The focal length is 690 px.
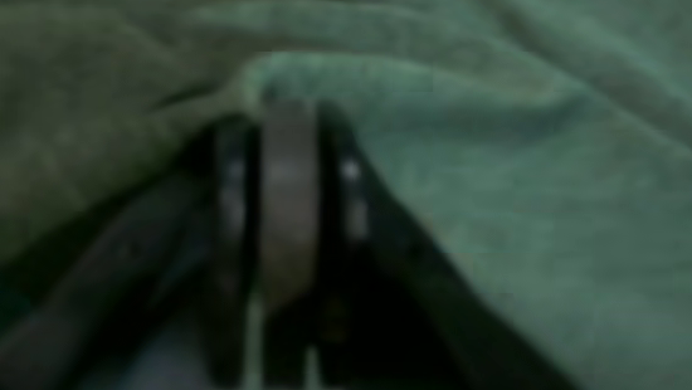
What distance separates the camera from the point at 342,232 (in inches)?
3.66

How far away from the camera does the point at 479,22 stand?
0.638ft

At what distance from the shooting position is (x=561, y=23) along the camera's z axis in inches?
8.11

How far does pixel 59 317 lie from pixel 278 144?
0.043m

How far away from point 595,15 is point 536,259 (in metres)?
0.081

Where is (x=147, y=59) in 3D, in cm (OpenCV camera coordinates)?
(-4.6, -3.2, 15.6)

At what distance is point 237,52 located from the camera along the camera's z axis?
0.539 feet

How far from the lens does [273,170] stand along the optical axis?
9.9 centimetres

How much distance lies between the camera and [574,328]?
19.1 cm

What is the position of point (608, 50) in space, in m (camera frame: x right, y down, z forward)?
(0.077, -0.043, 0.210)

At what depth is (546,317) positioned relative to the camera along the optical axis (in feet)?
0.613

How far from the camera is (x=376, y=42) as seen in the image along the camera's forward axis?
176 millimetres

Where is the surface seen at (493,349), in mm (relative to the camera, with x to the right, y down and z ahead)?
(15, 16, 72)

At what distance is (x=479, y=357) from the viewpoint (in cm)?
7.1
